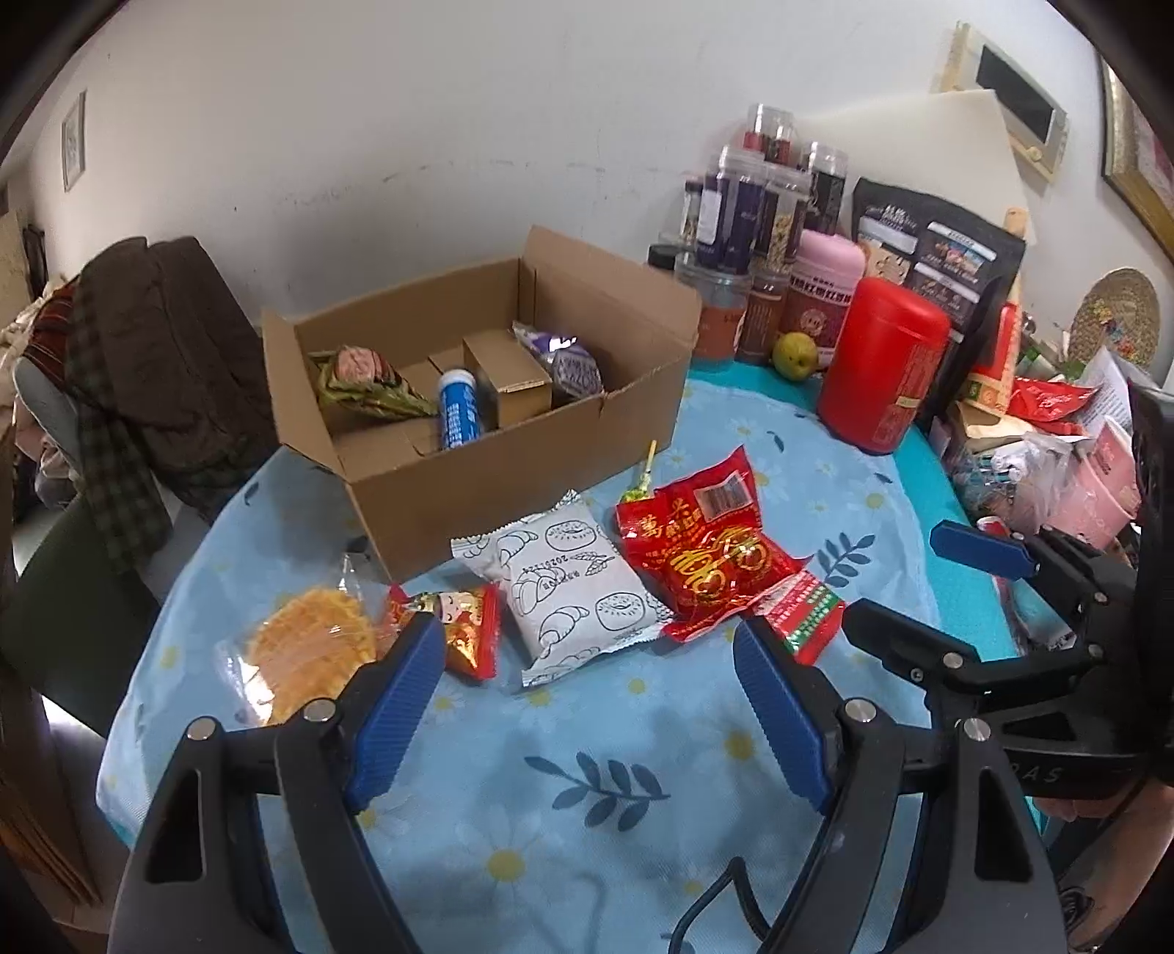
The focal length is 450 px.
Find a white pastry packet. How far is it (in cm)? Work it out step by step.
Location: (573, 588)
Edge pixels: (526, 516), (600, 653)
Apparent size = sqrt((600 - 526)^2 + (653 - 516)^2) = 156 px
Physical size ≈ 8.1 cm
Depth = focal length * physical size / apparent size = 450 * 8.1 / 156 = 23.4 cm
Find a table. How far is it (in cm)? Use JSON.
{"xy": [588, 808], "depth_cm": 17.0}
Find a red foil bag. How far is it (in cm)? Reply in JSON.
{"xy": [698, 551], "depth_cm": 24.1}
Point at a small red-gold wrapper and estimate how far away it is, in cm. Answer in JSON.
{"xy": [470, 632], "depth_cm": 20.9}
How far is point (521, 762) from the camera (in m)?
0.184
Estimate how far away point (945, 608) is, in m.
0.242
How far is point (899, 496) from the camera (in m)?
0.326
